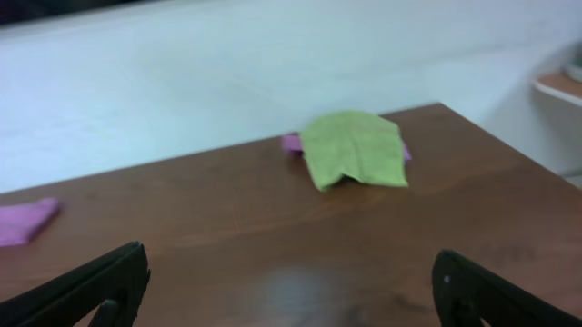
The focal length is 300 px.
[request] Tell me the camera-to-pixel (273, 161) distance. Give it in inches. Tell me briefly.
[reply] About 29.4 inches.
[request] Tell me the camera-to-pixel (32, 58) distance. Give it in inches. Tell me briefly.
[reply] About 26.3 inches.
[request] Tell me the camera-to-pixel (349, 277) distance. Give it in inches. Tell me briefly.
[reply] About 17.9 inches.
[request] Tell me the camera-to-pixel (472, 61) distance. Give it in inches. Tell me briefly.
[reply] About 32.9 inches.
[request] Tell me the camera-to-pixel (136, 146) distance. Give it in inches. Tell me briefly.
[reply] About 31.9 inches.
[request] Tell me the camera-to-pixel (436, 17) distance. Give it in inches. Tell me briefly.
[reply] About 29.9 inches.
